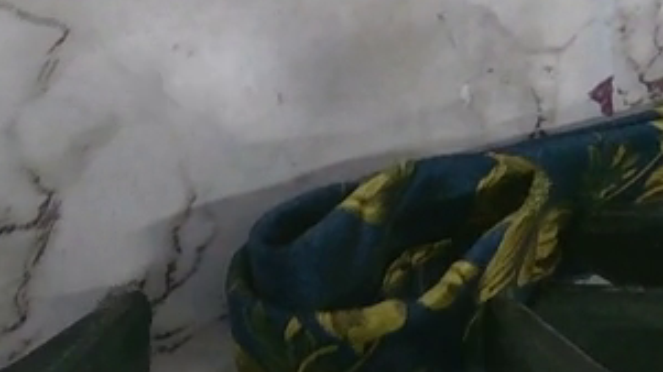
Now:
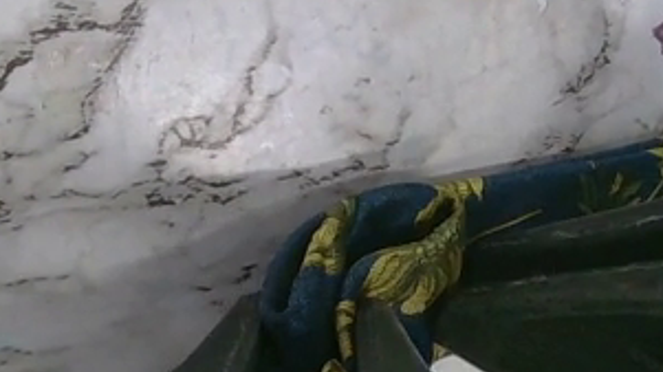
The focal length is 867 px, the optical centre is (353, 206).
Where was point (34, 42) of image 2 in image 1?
out of view
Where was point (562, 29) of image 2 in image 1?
[491, 117]
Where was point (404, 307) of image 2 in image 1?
moved
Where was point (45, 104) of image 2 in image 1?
out of view
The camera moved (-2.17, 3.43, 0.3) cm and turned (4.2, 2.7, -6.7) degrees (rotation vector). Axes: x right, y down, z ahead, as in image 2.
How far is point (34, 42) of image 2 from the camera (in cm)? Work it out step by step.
In image 1: out of view, so can't triangulate
Depth by eye ≈ 12.7 cm
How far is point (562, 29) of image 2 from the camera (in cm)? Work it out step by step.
In image 1: (491, 117)
Lens distortion: small
Without the rotation = (491, 117) rotated by (-4.2, -2.7, 6.7) degrees = (455, 195)
Disparity in y = 195 − 29 = 166 px
Pixels from centre = 195 − 206 = -11 px
Depth = (focal length × move down − pixels from centre × move ahead) ÷ disparity = (867 × 3.43 − (-11) × 0.3) ÷ 166 = (2973.81 − (-3.3)) ÷ 166 = 2977.11 ÷ 166 = 17.9 cm
